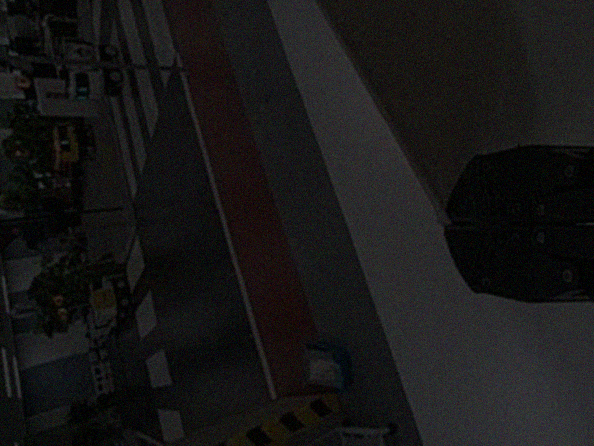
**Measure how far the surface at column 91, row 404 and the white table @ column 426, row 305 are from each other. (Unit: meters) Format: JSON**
{"value_m": 15.56}

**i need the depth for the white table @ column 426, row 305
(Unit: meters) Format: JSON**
{"value_m": 0.55}

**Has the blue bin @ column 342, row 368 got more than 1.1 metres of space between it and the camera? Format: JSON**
{"value": true}

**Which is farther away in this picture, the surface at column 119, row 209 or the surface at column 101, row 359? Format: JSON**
{"value": "surface at column 101, row 359"}

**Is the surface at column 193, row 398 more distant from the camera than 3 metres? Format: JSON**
{"value": true}

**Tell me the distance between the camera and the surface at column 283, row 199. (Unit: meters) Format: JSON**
{"value_m": 2.45}

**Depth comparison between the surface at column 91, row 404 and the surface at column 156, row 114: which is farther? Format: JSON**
{"value": "surface at column 91, row 404"}

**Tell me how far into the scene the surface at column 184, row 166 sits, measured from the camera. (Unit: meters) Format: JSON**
{"value_m": 4.01}

